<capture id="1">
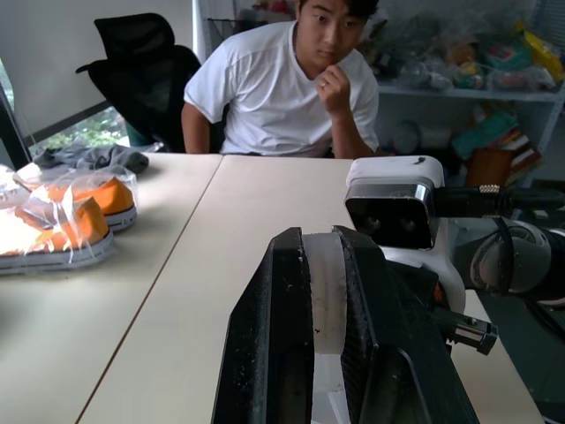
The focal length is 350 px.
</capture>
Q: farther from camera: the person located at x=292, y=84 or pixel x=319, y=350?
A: the person located at x=292, y=84
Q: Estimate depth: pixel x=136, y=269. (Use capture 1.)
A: roughly 0.428 metres
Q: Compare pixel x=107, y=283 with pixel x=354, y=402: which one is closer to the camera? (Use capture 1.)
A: pixel x=354, y=402
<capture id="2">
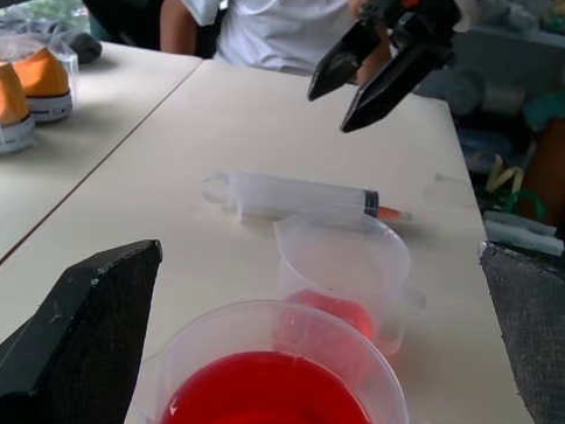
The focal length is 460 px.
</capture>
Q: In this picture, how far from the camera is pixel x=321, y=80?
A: roughly 0.372 metres
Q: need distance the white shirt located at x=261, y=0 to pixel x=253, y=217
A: roughly 0.703 metres
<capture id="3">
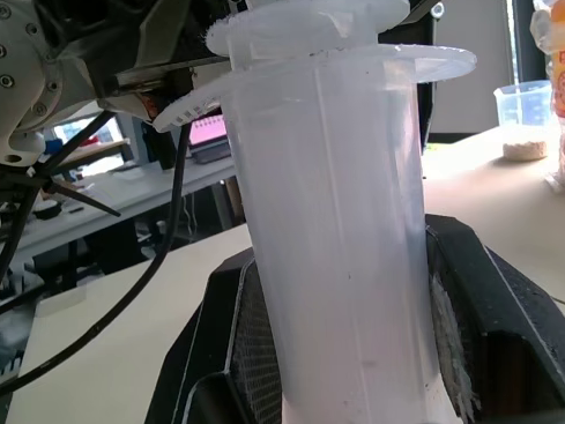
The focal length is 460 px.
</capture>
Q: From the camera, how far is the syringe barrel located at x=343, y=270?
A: roughly 0.075 metres
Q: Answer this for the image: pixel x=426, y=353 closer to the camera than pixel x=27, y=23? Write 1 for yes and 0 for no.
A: 1
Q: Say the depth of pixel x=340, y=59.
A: roughly 0.066 metres
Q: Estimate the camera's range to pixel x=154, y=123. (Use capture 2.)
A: roughly 0.526 metres
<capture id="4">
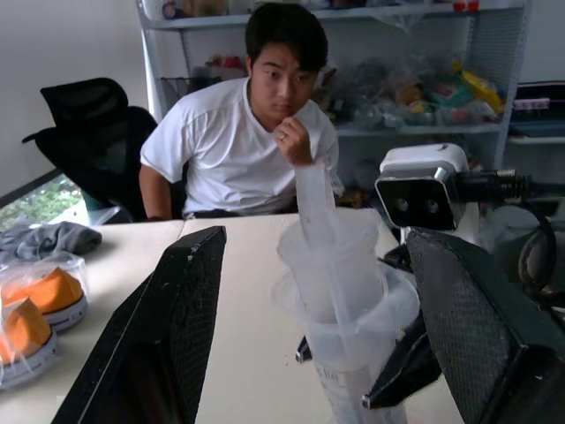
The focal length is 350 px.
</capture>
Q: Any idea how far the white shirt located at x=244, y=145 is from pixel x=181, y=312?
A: roughly 0.909 metres
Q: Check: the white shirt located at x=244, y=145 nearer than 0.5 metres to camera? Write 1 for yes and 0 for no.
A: 0
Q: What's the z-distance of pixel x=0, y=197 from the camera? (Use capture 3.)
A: roughly 0.228 metres
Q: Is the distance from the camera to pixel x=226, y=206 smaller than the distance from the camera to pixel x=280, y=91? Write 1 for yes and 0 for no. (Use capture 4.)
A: 0
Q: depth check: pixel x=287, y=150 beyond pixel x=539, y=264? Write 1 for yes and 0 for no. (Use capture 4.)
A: 1
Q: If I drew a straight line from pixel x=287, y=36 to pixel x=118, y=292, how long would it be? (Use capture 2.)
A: roughly 0.989 metres
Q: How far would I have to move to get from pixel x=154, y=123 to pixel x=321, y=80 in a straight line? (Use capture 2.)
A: roughly 0.235 metres
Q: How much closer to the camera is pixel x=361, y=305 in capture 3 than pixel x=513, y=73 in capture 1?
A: 1.327 metres
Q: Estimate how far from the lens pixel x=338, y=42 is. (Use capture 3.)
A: roughly 0.071 metres
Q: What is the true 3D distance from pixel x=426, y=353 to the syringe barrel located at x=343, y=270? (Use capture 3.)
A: roughly 0.024 metres
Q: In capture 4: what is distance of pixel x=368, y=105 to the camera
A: roughly 1.532 metres
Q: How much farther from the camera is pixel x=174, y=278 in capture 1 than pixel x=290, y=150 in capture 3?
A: 0.344 metres
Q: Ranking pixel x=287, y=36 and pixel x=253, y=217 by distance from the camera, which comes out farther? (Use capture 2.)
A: pixel x=287, y=36
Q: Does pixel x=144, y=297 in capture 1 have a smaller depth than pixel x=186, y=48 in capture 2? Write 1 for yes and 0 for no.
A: 1
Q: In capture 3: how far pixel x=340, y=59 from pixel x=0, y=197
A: roughly 0.219 metres
